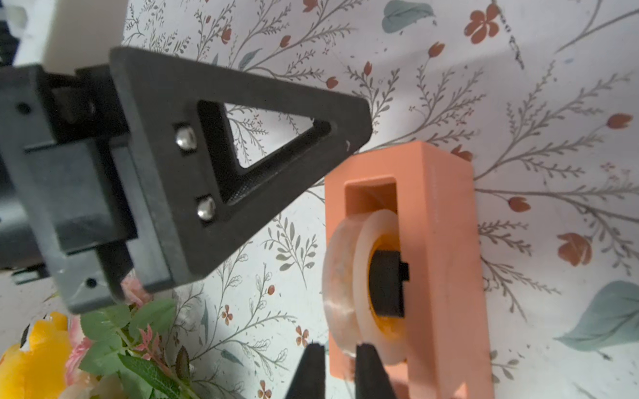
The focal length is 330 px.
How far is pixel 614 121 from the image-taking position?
11.2 cm

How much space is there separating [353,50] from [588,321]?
0.17 m

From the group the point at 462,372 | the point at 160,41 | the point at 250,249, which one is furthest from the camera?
the point at 160,41

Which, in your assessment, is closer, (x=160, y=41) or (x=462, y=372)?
(x=462, y=372)

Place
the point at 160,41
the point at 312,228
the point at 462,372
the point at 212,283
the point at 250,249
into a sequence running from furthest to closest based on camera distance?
the point at 160,41 > the point at 212,283 > the point at 250,249 > the point at 312,228 > the point at 462,372

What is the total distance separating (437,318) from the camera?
10.1 centimetres

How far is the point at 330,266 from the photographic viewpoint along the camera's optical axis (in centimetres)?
11.0

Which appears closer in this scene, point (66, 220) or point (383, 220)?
point (66, 220)

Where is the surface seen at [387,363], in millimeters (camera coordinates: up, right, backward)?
(-51, 23, -110)

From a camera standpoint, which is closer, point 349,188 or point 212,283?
point 349,188

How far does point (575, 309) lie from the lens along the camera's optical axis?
11.9 centimetres

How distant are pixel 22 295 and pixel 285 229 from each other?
0.57 metres

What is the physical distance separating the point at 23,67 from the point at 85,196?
0.108ft

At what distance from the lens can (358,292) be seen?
0.10 m

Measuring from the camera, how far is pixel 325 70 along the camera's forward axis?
21.2 cm

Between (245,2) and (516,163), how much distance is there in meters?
0.25

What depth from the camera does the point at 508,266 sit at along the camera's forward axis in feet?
0.44

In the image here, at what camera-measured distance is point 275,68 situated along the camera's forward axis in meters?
0.25

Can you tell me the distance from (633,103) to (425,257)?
9.5 cm

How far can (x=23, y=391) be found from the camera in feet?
1.42

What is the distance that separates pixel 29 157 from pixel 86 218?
0.063ft

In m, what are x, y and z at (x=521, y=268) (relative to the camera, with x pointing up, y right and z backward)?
(-0.027, 0.085, -0.132)

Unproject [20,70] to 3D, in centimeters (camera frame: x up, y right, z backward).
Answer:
(3.0, -7.4, -8.4)
